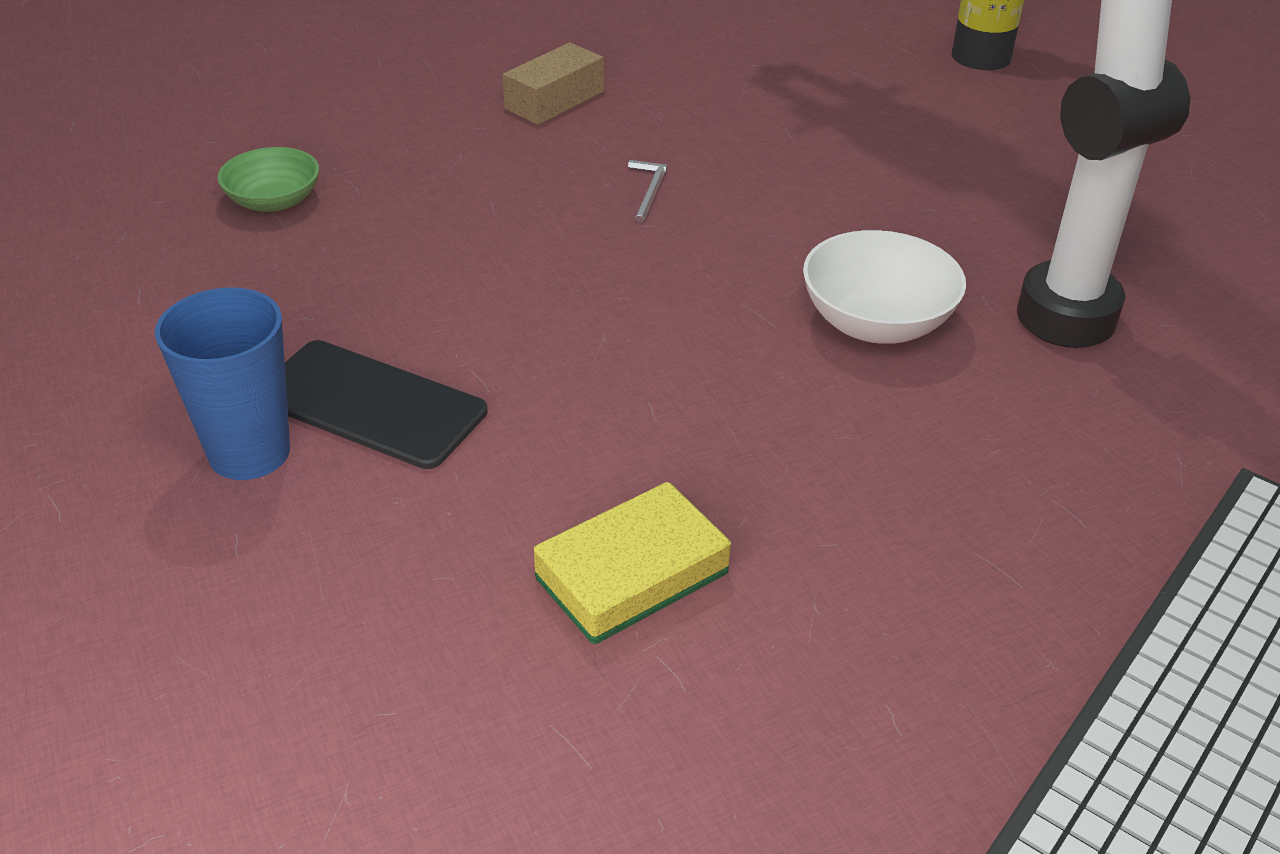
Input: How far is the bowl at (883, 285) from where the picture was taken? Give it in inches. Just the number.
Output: 41.5
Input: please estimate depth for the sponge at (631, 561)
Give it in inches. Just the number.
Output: 31.6
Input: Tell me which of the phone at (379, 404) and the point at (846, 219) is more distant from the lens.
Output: point at (846, 219)
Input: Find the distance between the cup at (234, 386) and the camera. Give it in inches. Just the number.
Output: 32.7
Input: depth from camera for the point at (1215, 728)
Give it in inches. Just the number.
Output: 28.9
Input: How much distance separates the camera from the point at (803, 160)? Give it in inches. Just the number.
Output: 47.7
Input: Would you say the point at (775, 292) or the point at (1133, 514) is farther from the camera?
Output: point at (775, 292)
